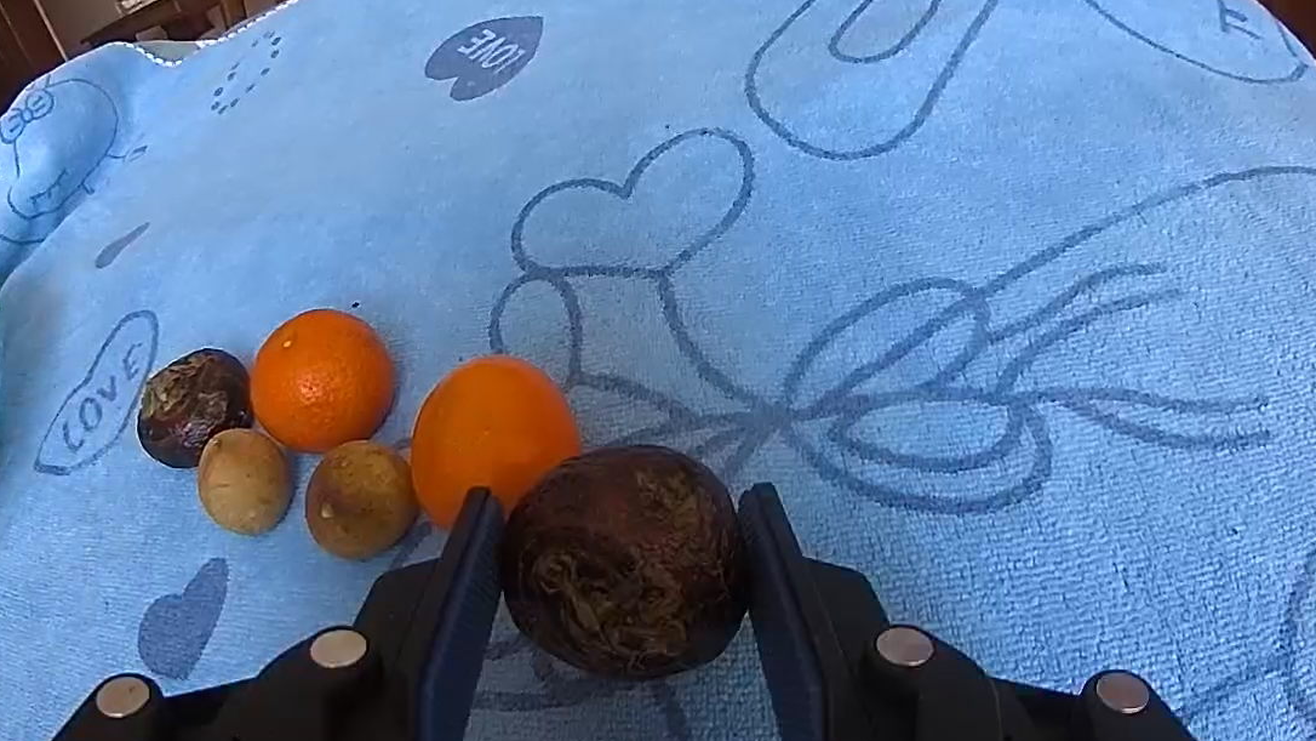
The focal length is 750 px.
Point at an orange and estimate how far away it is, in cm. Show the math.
Position in the image: (496, 421)
Opposite edges: (418, 497), (550, 379)
Size in the image = sqrt((550 - 418)**2 + (497 - 379)**2) = 177 px
Real size ~ 3.7 cm
Depth = focal length * real size / size in the image = 750 * 3.7 / 177 = 15.7 cm
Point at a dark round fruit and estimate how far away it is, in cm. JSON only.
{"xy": [624, 568], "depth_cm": 10.1}
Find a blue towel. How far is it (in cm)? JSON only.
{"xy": [907, 191], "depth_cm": 19.7}
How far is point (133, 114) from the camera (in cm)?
46.0
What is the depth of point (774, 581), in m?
0.092
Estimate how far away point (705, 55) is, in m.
0.281
